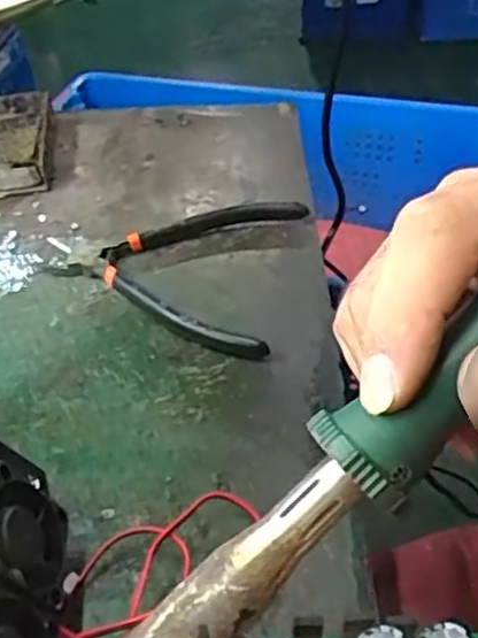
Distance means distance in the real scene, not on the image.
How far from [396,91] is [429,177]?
1.846 metres

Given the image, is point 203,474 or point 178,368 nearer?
point 203,474

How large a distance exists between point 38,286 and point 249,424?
159 mm

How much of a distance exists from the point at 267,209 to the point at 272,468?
192 mm

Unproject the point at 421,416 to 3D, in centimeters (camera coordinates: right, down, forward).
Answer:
(4.5, 2.4, 18.5)

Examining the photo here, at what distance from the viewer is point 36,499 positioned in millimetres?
268

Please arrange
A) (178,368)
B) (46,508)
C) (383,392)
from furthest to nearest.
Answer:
(178,368) → (46,508) → (383,392)

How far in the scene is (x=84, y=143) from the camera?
550mm

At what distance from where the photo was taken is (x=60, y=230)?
46.2 cm

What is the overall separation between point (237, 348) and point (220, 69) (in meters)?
2.441

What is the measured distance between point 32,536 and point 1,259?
0.221 meters

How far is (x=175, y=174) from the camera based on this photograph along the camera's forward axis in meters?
0.502

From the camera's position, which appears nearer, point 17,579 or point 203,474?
point 17,579

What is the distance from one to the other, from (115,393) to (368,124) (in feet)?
2.511

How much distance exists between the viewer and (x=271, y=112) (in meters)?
0.583

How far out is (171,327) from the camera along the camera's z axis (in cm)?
38.9

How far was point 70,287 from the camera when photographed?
0.422m

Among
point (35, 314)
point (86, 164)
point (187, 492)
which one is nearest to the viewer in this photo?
point (187, 492)

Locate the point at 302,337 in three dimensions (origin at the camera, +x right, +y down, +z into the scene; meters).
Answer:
(0.033, 0.009, 0.381)

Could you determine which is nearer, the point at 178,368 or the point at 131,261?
the point at 178,368

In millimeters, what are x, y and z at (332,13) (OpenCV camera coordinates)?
(342, -1115, 2748)

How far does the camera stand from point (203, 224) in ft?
1.484

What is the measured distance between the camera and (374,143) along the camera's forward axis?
103.8 centimetres
